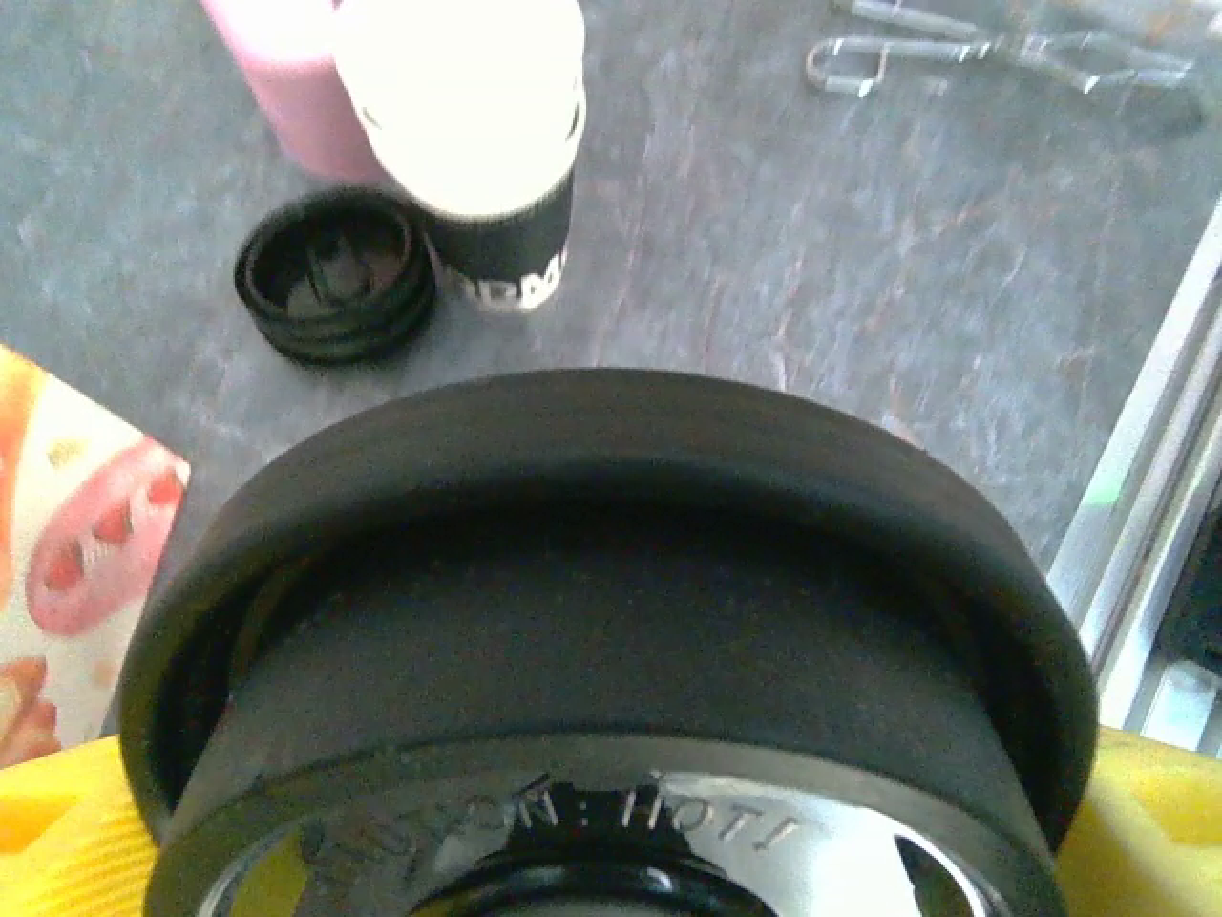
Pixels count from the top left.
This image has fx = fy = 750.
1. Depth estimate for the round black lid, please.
roughly 14.3 inches
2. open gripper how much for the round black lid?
roughly 3.4 inches
